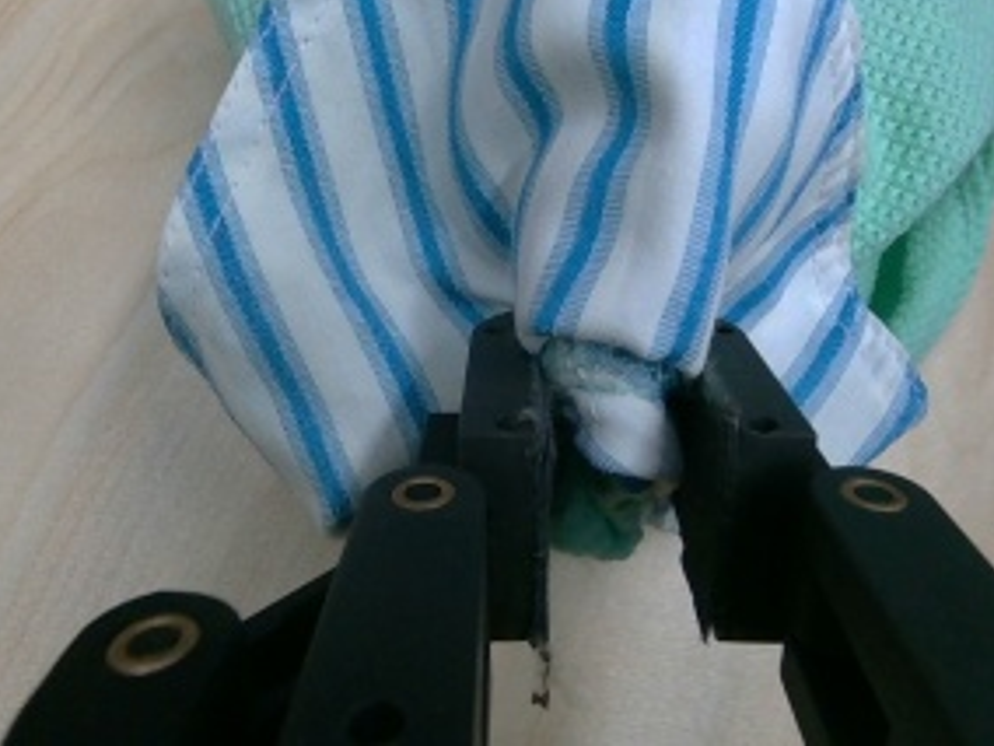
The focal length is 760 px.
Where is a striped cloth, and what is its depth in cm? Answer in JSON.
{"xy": [537, 120], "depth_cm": 8.6}
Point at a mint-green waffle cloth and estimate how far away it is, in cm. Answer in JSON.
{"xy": [960, 43], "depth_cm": 10.8}
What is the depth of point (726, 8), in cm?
7.7
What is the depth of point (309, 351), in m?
0.095
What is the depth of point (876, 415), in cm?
10.1
